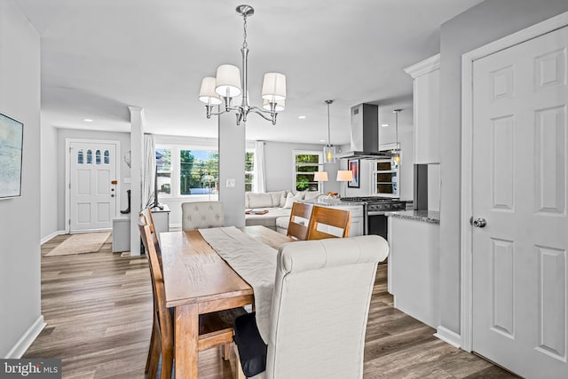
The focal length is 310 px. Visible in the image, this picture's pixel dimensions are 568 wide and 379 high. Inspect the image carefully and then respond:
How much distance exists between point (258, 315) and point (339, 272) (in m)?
0.41

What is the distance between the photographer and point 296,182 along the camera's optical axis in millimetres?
9422

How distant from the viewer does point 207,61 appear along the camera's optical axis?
3.05 metres

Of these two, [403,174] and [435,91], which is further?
[403,174]

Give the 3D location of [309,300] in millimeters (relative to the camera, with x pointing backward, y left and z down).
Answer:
(-1127, -92, 405)

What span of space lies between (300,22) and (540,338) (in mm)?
2534

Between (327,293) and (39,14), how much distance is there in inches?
108

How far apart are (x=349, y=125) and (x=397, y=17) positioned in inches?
173

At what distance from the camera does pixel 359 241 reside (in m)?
1.15

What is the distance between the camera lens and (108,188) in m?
7.25

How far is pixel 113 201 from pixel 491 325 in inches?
298

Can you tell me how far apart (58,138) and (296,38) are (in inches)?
265

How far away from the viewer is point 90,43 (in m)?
2.67

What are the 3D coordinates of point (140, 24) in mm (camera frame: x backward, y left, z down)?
(-2330, 1081, -1245)

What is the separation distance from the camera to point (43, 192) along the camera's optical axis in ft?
19.7

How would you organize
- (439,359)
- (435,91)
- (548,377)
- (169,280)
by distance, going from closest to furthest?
(169,280), (548,377), (439,359), (435,91)

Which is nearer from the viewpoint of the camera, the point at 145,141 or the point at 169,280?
the point at 169,280

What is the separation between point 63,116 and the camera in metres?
5.65

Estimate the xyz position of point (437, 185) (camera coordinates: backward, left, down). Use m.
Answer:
(-3.12, -1.55, -0.04)

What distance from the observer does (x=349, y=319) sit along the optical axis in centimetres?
124

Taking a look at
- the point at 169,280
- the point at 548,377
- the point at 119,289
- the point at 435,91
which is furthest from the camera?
the point at 119,289

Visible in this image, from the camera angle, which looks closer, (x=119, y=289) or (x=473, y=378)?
(x=473, y=378)

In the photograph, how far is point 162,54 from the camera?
289 centimetres
